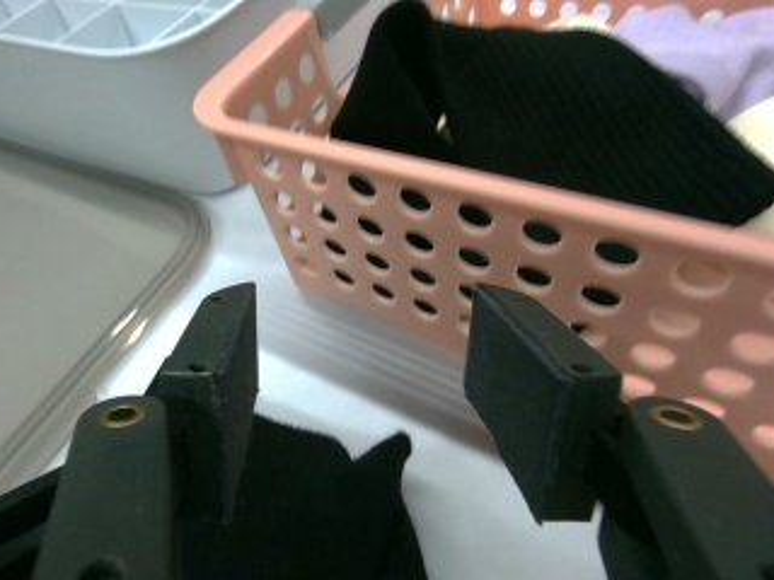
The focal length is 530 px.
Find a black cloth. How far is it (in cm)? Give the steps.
Location: (569, 117)
Endpoints: (361, 62), (746, 147)
Apparent size = √((746 − 361)² + (147 − 62)²) = 394 px
Real size ≈ 11.8 cm
Distance = focal length × real size / apparent size = 530 × 11.8 / 394 = 15.9 cm
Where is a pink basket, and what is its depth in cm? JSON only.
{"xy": [705, 312], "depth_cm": 10.4}
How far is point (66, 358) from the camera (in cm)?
20.8
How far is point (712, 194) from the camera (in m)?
0.155
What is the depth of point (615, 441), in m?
0.068
